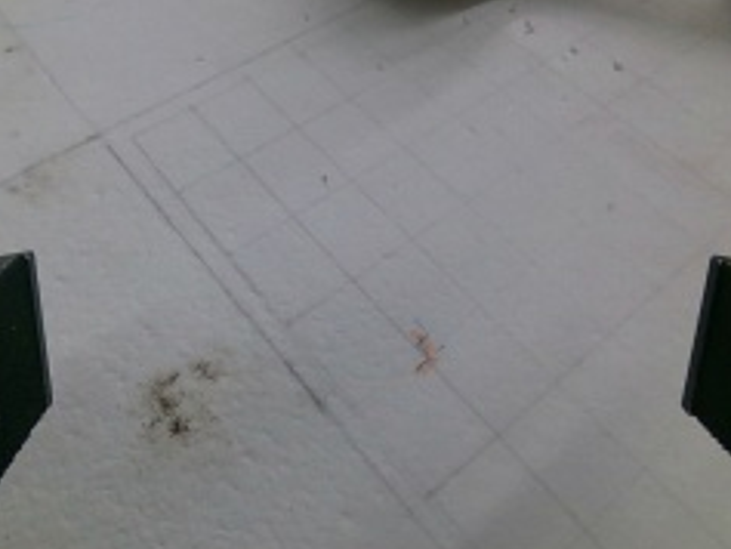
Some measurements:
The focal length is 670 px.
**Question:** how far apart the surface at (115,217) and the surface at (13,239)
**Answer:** Just about 0.025 m.

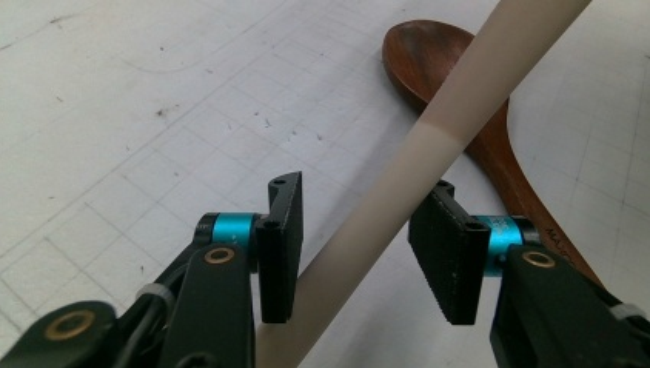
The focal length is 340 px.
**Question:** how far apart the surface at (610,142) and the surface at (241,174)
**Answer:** Just about 0.217 m.

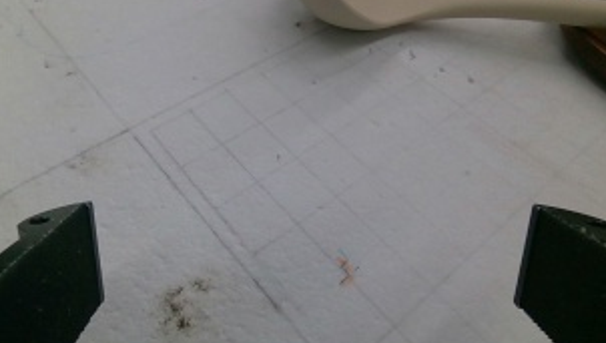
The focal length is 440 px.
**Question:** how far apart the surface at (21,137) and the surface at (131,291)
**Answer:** Just about 0.087 m.

